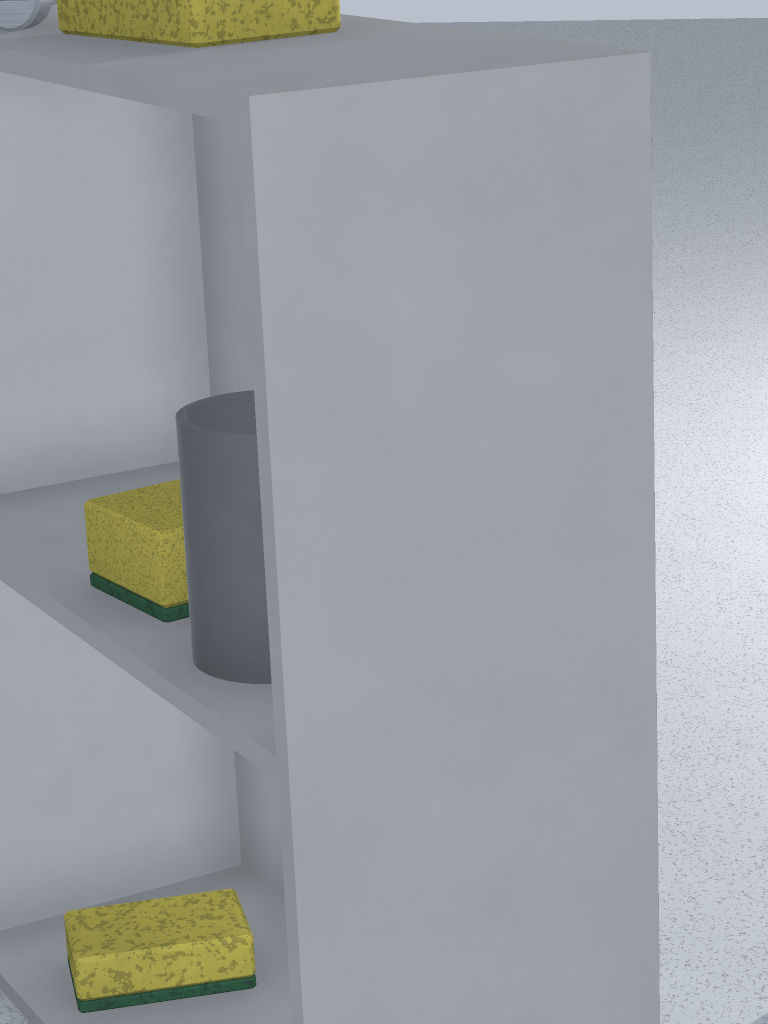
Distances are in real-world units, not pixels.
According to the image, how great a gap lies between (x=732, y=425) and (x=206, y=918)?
3.628ft

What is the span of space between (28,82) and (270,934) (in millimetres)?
444

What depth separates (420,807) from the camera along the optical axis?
0.865 metres

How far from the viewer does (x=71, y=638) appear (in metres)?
1.215

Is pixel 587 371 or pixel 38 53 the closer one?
pixel 587 371

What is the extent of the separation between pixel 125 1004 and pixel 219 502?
357 millimetres

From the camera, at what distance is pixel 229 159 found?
3.778 feet

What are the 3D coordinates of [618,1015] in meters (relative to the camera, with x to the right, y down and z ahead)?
(0.092, 0.198, 0.936)

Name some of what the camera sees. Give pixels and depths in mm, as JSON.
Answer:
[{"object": "sponge", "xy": [159, 950], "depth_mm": 1146}]

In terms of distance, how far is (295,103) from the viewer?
77.3 centimetres

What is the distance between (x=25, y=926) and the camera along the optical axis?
1.238m

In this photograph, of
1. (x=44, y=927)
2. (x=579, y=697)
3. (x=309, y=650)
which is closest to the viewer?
(x=309, y=650)

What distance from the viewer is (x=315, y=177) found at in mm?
783

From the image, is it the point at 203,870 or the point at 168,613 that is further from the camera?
the point at 203,870

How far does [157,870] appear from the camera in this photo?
1.273 m

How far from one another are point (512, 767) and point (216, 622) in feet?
0.417

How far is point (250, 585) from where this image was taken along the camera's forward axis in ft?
2.950

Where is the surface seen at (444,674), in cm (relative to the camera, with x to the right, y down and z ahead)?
(2.2, 5.8, 85.6)
